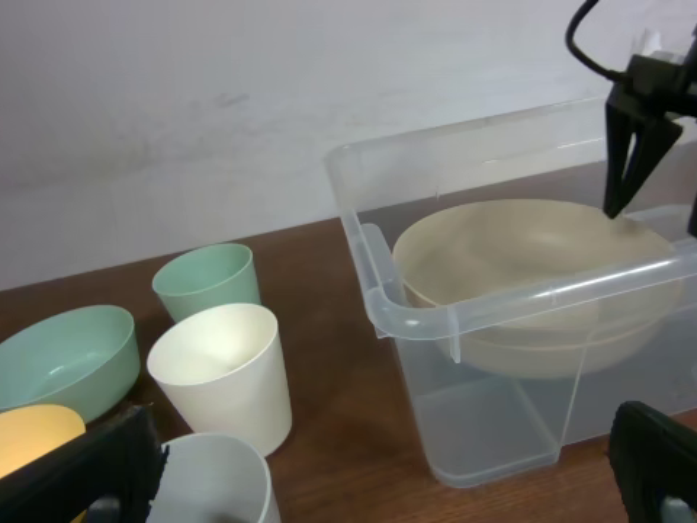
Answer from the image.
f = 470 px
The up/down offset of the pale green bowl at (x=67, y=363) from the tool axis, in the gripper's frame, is 8 in down.
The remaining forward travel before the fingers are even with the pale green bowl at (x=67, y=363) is 10 in.
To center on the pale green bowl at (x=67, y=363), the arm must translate left.
